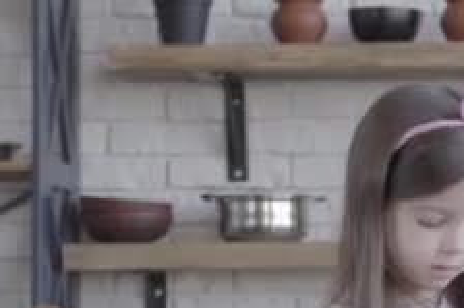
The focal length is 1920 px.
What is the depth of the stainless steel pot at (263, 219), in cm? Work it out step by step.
Opposite edges: (202, 198), (325, 199)
Physical size ≈ 29.0 cm
Apparent size = √((325 - 202)² + (199 - 198)²) = 123 px
Depth = focal length · physical size / apparent size = 1920 · 29.0 / 123 = 452.7 cm
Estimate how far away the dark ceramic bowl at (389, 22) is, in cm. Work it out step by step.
Opposite edges: (348, 23), (420, 23)
Physical size ≈ 17.0 cm
Apparent size = 420 - 348 = 72 px
Depth = focal length · physical size / apparent size = 1920 · 17.0 / 72 = 453.3 cm
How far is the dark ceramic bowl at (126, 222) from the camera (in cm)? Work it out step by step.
Opposite edges: (79, 218), (172, 223)
Physical size ≈ 22.5 cm
Apparent size = √((172 - 79)² + (223 - 218)²) = 93 px
Depth = focal length · physical size / apparent size = 1920 · 22.5 / 93 = 464.5 cm
